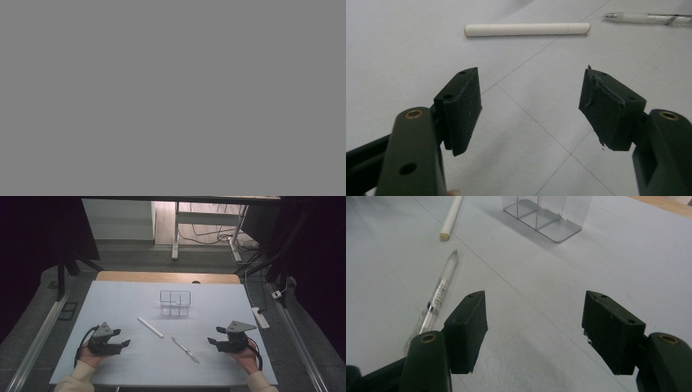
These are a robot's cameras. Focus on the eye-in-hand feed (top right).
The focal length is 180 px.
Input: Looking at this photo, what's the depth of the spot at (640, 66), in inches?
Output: 7.6 inches
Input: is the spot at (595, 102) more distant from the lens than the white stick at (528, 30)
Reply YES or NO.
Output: NO
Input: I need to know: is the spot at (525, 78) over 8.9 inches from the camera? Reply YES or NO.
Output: NO
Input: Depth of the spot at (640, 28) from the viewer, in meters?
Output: 0.226 meters
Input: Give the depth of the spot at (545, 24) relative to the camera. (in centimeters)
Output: 20.3 centimeters
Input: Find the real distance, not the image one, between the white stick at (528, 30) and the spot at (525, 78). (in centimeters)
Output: 6.2 centimeters
